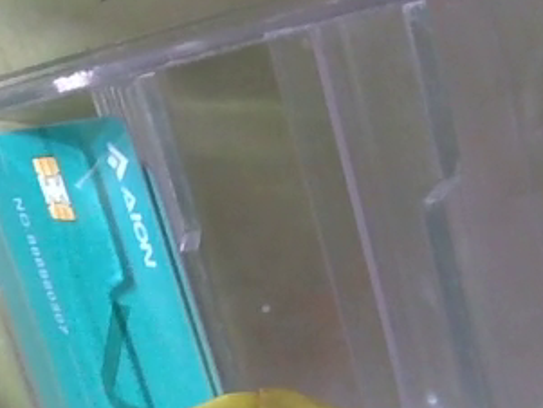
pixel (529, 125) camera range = 14.0 cm
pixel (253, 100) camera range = 13.8 cm
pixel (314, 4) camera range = 13.3 cm
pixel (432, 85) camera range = 13.8 cm
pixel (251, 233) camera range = 14.5 cm
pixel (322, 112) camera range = 13.9 cm
